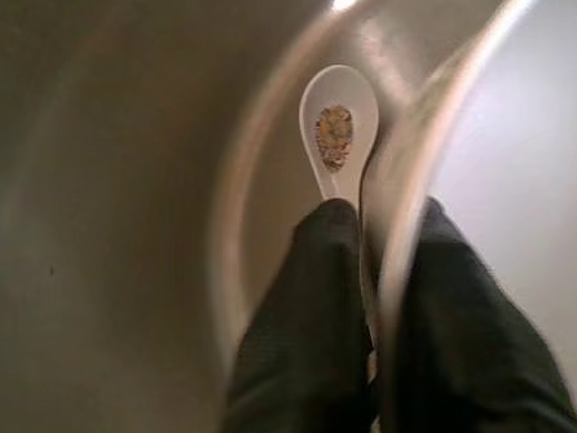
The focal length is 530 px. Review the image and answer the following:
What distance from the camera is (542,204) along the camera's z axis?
11.6 centimetres

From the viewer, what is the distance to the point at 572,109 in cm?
10.9

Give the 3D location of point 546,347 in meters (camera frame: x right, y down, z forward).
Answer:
(0.031, 0.016, 0.064)

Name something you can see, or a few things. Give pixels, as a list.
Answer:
- white spoon (337, 129)

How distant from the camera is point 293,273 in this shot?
2.74 inches

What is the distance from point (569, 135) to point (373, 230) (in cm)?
6.4

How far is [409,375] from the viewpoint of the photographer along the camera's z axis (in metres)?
0.068

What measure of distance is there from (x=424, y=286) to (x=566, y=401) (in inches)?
0.81

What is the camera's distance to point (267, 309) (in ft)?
0.221

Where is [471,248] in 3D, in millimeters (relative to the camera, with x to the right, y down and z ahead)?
(24, 4, 70)

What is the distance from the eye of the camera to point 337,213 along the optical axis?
0.079m

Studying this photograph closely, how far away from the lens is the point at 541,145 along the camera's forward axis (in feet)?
0.366

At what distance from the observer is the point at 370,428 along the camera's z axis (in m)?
0.065

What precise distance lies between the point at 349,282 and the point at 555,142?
2.88 inches
